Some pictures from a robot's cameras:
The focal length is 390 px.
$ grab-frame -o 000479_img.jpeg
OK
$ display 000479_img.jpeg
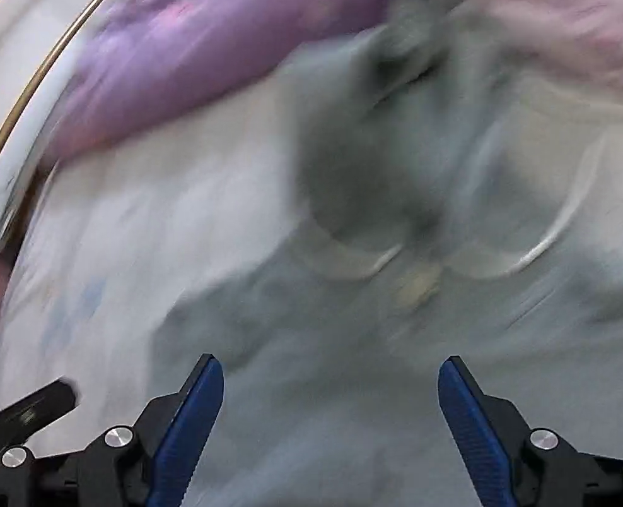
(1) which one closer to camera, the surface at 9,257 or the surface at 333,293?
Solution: The surface at 333,293.
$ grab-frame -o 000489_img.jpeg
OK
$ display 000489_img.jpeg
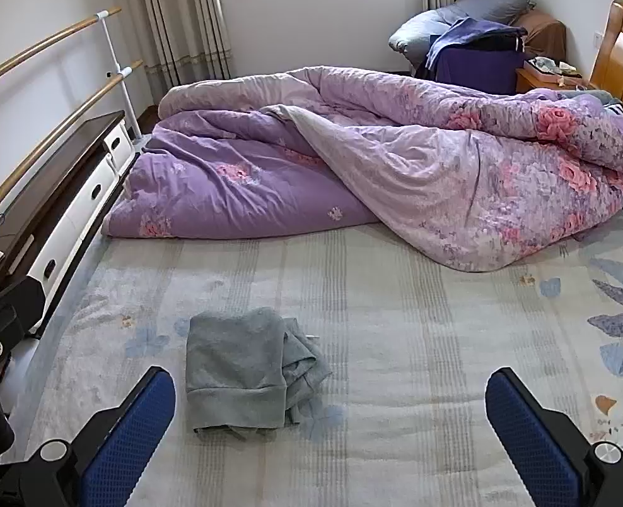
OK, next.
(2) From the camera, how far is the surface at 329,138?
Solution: ~101.8 cm.
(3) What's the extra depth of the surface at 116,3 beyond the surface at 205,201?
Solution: ~143.9 cm.
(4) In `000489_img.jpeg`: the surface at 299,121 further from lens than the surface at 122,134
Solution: No.
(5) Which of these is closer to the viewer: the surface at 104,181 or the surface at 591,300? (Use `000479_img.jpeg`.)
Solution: The surface at 591,300.
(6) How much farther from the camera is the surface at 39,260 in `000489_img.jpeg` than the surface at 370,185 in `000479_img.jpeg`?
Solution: 118.5 cm.
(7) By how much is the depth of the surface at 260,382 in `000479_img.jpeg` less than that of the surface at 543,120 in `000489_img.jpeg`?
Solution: 54.3 cm.
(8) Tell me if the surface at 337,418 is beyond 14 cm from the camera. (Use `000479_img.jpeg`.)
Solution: Yes.
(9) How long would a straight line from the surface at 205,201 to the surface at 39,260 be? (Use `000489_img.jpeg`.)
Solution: ~109.8 cm.
